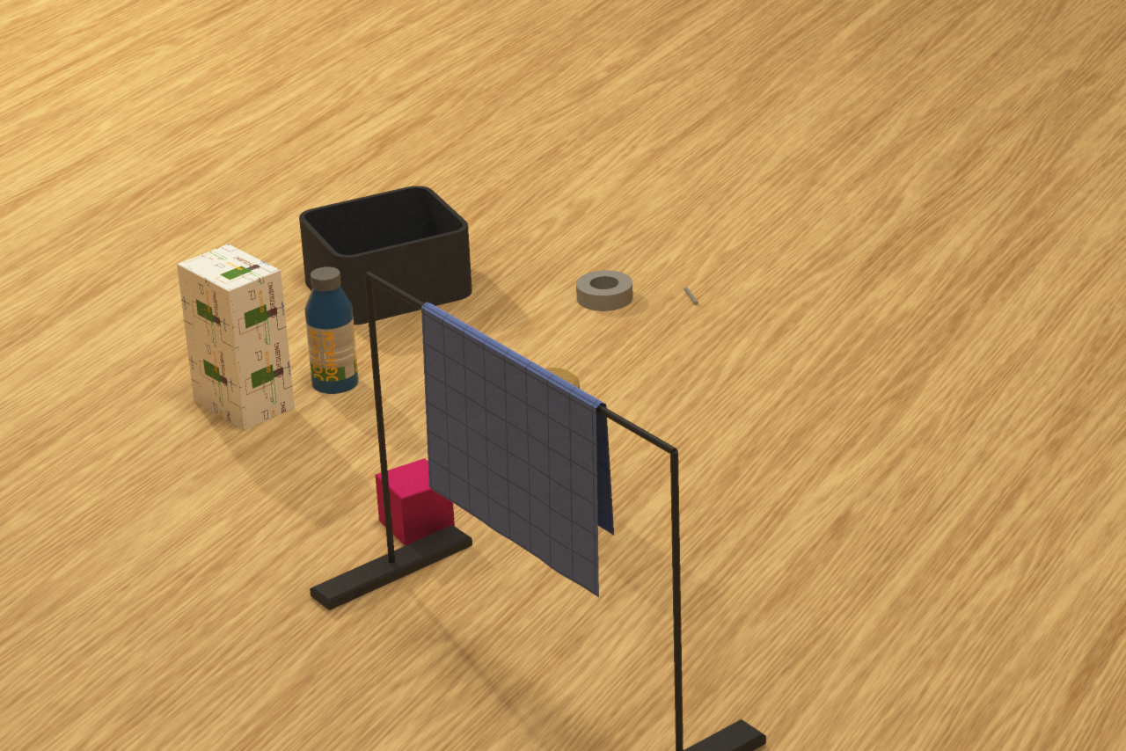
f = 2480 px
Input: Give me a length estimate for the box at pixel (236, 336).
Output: roughly 19 centimeters
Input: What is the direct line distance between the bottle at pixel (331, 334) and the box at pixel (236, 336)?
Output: roughly 12 centimeters
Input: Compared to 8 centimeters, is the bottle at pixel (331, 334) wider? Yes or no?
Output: no
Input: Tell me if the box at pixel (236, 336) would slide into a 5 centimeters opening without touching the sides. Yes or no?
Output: no
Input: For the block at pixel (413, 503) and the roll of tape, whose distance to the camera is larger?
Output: the roll of tape
